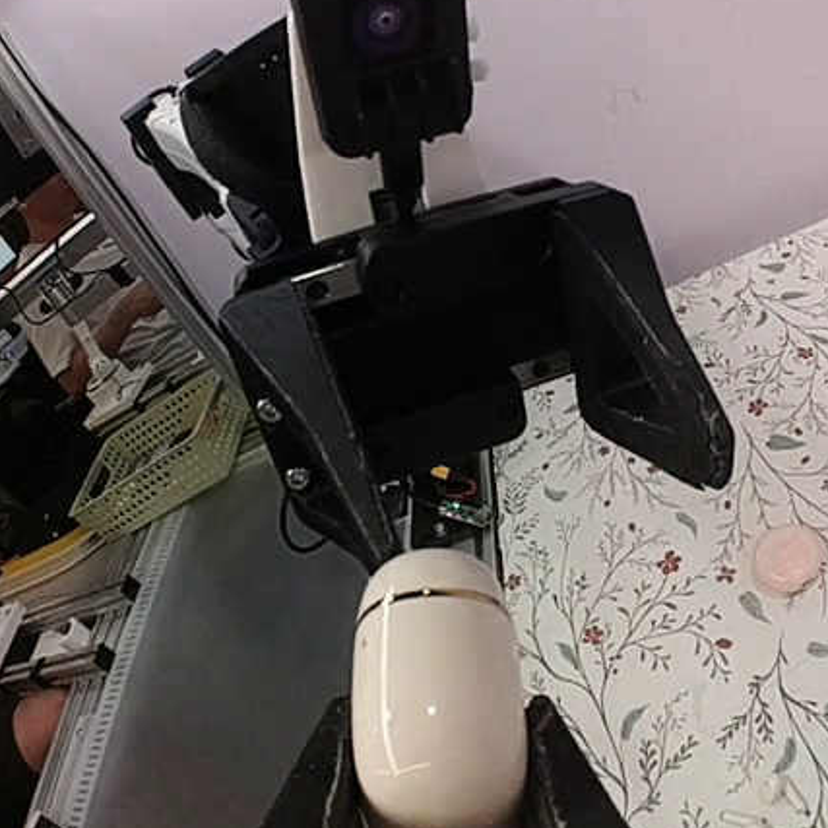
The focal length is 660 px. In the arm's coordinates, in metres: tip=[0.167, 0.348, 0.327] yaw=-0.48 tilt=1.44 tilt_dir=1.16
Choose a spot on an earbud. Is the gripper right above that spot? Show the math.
Earbud: at (776, 788)
Where the gripper would land: (441, 724)
Offset right in the picture ≈ 0.048 m
Offset up in the picture ≈ 0.067 m (measured in the arm's xy plane; from this camera angle, the point appears below the landing spot)
Picture right, in the arm's axes = (cos(yaw), sin(yaw)) = (cos(-0.48), sin(-0.48)) = (0.887, -0.462)
Picture up, in the arm's axes = (-sin(yaw), cos(yaw)) = (0.462, 0.887)
Move = offset right · picture right + offset up · picture up = 0.048 · (0.887, -0.462) + 0.067 · (0.462, 0.887) = (0.074, 0.037) m
New position = tip + move = (0.167, 0.348) + (0.074, 0.037) = (0.241, 0.385) m
Length of the move = √(0.074² + 0.037²) = 0.083 m
Lined up (within 0.02 m)? 0.083 ≥ 0.02, so no
